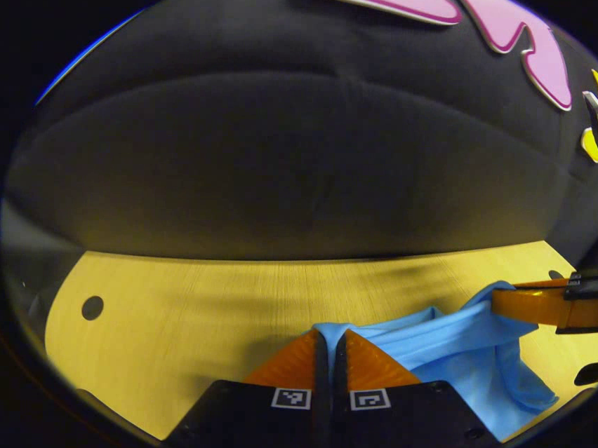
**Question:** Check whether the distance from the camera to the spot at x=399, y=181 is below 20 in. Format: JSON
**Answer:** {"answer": true}

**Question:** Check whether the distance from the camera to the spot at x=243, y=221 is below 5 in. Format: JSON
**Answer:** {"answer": false}

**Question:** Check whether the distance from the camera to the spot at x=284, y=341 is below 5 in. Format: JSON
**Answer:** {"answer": false}

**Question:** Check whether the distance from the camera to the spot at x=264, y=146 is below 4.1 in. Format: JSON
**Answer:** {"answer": false}

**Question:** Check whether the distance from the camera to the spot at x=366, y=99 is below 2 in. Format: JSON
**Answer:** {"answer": false}

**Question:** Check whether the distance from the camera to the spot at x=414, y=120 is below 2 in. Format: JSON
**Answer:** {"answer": false}

